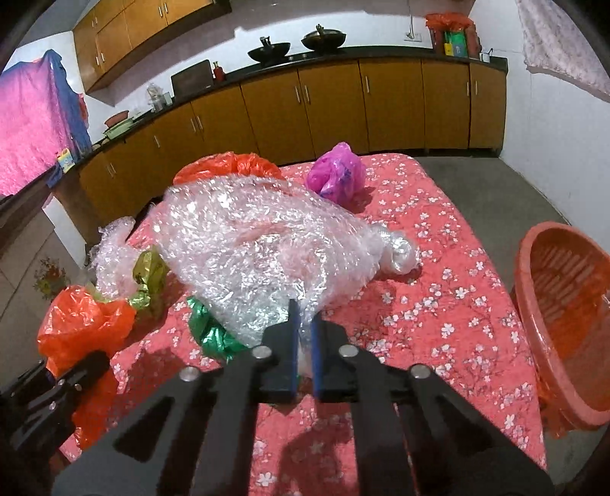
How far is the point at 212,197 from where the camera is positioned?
160mm

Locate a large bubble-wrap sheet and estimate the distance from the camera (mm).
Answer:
(259, 244), 137 mm

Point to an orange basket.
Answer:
[564,305]

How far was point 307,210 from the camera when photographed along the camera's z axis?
15.2cm

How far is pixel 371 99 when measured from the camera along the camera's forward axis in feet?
4.005

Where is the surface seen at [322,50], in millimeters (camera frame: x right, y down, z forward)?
(133, -1374, 1193)

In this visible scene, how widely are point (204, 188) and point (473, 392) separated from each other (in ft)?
0.809

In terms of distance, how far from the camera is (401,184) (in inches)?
11.80

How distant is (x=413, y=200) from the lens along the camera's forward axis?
0.874 ft

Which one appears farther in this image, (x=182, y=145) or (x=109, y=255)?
(x=182, y=145)

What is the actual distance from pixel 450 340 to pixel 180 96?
7.920 feet

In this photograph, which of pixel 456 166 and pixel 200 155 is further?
pixel 200 155

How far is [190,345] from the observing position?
0.591ft

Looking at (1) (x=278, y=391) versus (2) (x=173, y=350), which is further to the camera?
(2) (x=173, y=350)

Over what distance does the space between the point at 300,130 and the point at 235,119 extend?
45.4 centimetres

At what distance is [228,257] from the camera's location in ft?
0.449

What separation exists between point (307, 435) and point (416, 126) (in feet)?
5.550

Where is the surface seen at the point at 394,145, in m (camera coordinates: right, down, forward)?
(0.630, -0.708, 1.423)

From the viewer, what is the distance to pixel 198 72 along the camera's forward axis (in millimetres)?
1477
